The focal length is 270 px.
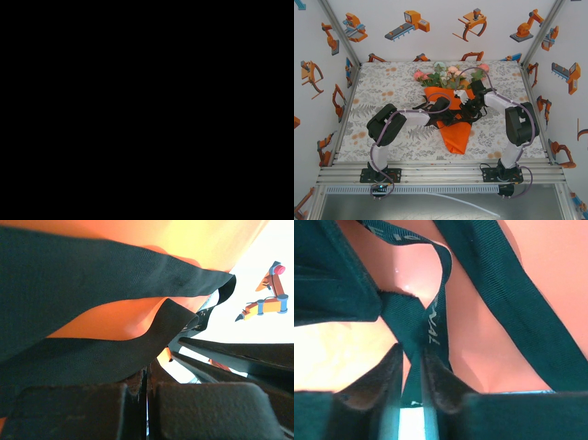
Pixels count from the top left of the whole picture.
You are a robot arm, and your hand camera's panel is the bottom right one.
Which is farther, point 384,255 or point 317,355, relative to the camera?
point 317,355

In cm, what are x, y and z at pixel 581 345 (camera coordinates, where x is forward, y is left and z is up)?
(15.7, -7.8, -0.8)

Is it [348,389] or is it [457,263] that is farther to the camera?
[457,263]

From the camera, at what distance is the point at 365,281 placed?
12.7cm

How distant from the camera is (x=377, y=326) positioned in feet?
0.575

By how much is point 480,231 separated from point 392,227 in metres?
0.045

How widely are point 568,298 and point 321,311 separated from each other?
128mm

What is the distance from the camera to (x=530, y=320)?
0.149 m

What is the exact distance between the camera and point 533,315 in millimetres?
148

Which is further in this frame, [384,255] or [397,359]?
[384,255]

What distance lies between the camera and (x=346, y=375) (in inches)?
7.78

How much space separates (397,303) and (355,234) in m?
0.046

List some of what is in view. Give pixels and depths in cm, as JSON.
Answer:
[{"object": "ribbon", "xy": [495, 269], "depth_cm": 14.0}]

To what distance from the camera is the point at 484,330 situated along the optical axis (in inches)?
6.46

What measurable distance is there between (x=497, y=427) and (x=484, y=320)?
0.126 meters

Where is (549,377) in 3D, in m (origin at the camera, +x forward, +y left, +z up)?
(0.163, -0.062, -0.027)

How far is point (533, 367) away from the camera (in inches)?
6.43

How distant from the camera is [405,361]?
17.0 centimetres
